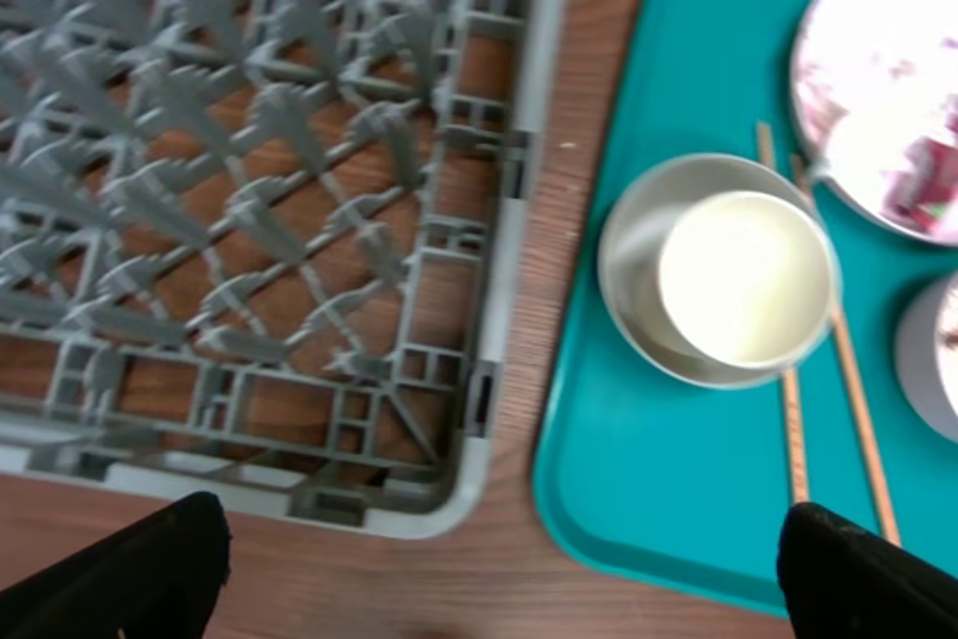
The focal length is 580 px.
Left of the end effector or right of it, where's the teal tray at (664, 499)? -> right
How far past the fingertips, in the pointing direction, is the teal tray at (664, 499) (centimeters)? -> 17.2
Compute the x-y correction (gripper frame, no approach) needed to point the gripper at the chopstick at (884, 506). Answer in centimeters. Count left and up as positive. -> [-21.4, -16.3]
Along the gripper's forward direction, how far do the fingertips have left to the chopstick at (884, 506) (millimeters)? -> 172
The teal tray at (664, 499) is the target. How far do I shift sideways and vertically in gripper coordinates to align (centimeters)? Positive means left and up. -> [-8.9, -15.6]
